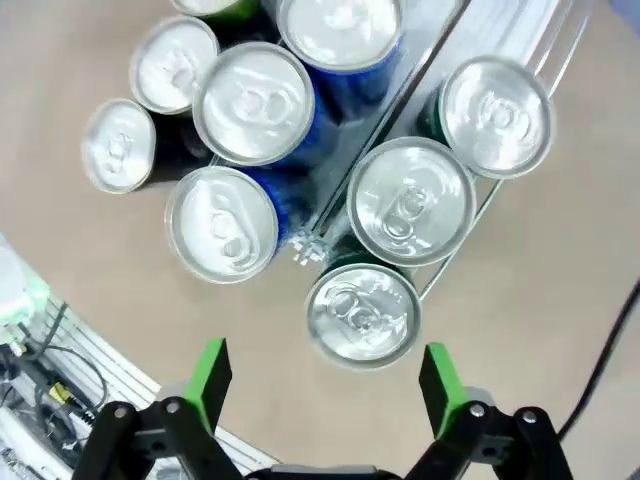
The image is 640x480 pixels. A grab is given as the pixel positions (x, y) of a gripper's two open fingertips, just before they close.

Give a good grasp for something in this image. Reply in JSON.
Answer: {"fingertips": [[325, 205], [480, 212]]}

